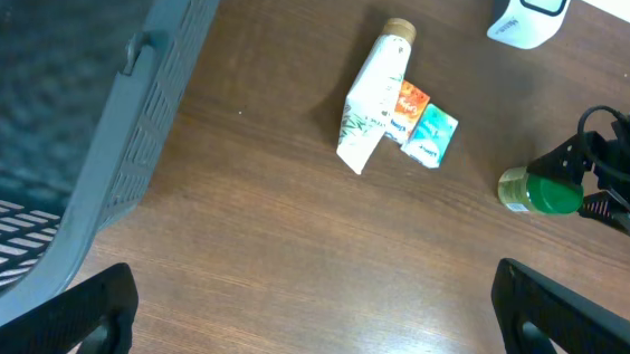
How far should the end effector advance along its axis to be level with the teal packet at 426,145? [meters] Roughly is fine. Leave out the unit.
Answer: 0.37
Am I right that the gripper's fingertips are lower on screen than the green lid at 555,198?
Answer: yes
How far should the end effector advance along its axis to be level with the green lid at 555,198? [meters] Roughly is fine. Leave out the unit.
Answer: 0.30
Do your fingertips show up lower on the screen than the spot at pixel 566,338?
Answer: no
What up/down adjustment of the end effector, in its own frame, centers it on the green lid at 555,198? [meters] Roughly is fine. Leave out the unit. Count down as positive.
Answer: +0.17
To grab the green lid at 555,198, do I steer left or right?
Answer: right
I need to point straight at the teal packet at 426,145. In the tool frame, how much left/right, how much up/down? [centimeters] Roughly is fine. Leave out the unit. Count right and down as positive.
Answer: +15, +13
